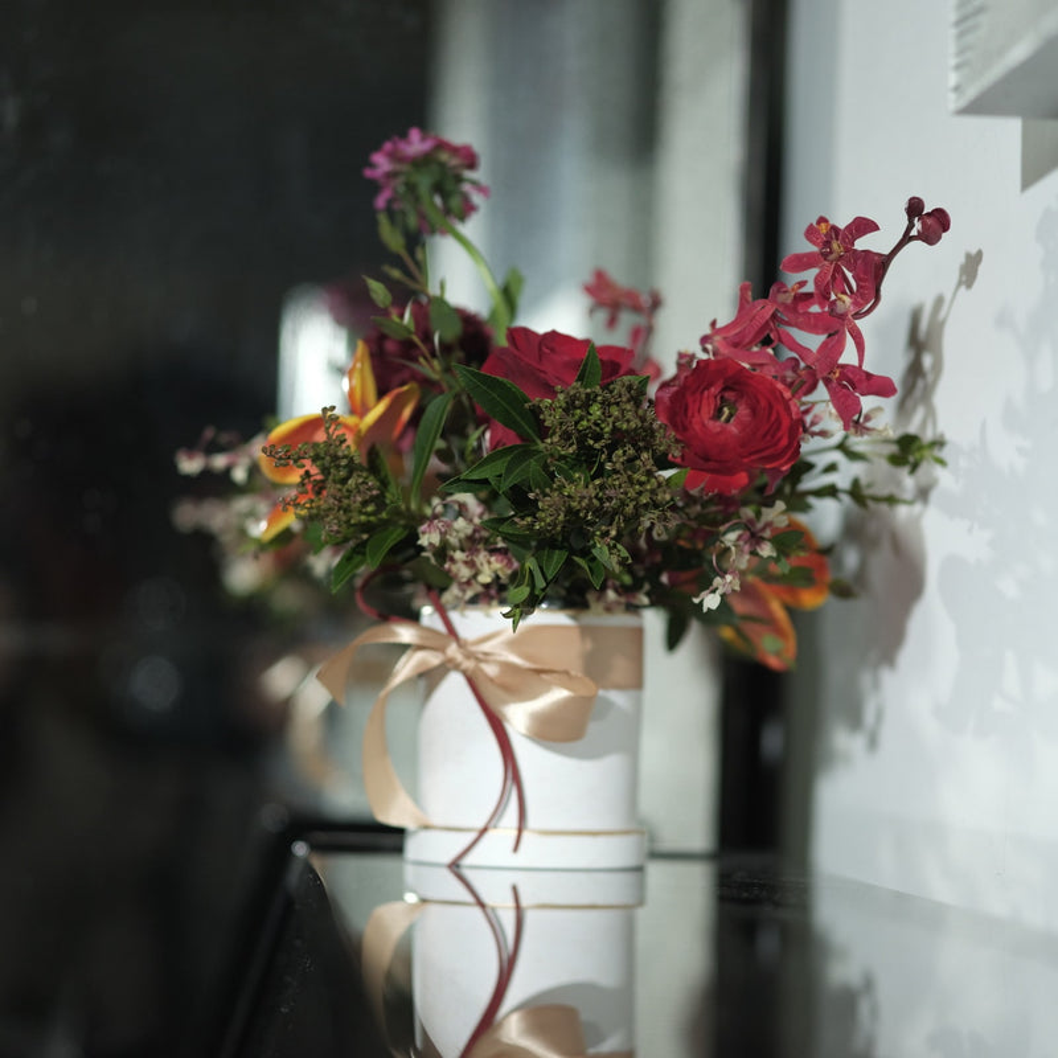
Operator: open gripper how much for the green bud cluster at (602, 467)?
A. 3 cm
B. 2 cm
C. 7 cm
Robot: C. 7 cm
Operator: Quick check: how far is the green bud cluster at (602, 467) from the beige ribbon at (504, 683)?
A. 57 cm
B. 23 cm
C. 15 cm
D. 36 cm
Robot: C. 15 cm
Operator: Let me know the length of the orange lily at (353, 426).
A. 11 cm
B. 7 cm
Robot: A. 11 cm
